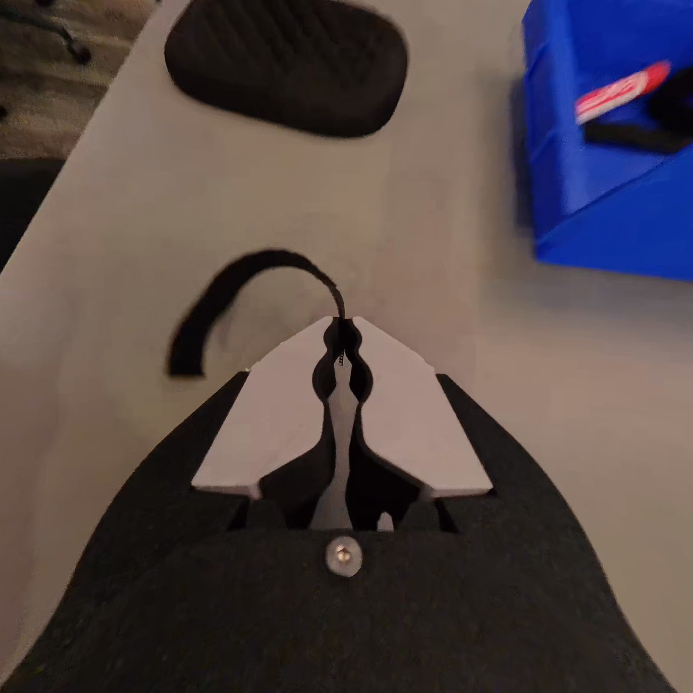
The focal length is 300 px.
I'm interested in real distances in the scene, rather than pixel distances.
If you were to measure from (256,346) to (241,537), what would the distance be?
145mm

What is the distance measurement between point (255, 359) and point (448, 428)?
136mm

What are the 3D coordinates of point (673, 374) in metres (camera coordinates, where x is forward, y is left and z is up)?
(0.197, -0.209, -0.018)

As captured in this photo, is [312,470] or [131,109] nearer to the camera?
[312,470]

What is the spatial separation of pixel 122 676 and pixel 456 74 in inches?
14.72

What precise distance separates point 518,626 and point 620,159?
13.04 inches

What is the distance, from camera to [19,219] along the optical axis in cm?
24.8

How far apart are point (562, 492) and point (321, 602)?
18.6 centimetres

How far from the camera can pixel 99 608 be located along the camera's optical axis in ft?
0.149

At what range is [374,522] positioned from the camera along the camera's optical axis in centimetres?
16.3

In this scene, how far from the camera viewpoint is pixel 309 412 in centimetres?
8.0

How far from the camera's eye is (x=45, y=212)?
203 millimetres

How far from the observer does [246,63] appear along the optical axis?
226 mm

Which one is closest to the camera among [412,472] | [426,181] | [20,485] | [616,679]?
[616,679]

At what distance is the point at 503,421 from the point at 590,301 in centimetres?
10.7

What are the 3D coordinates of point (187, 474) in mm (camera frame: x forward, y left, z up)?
(64, 34, -27)

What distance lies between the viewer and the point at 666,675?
0.152 meters

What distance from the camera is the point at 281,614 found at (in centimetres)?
4.3

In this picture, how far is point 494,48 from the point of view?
0.273m

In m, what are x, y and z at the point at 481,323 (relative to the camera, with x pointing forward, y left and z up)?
(0.200, -0.088, 0.015)

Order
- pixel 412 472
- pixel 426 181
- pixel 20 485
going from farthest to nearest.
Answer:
pixel 426 181, pixel 20 485, pixel 412 472

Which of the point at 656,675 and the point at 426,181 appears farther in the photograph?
the point at 426,181

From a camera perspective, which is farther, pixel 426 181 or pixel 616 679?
pixel 426 181
